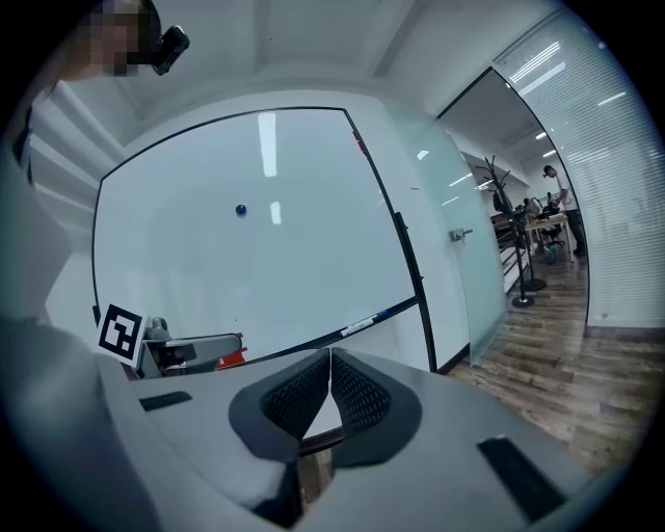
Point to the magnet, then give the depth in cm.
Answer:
[241,211], 40.3 cm

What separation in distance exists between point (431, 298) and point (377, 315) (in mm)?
674

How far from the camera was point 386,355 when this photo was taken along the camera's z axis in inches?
31.69

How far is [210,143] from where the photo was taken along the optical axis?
384 millimetres

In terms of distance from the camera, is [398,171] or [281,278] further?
[398,171]

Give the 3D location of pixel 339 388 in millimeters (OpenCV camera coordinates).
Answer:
(4, 82, 95)

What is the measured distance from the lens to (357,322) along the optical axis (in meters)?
0.45

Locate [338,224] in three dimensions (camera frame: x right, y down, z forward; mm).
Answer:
(16, -141, 476)

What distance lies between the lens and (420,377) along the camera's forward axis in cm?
6.9

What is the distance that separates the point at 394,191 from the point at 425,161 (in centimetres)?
48.4

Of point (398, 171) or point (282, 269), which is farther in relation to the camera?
point (398, 171)

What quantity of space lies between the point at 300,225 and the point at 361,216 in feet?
0.66

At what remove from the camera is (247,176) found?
1.361ft

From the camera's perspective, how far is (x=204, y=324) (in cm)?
35.1

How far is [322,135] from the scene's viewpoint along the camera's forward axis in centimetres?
49.6

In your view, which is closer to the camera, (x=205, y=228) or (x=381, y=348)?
(x=205, y=228)

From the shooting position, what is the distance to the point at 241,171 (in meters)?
0.41

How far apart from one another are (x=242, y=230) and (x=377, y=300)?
17.97 inches
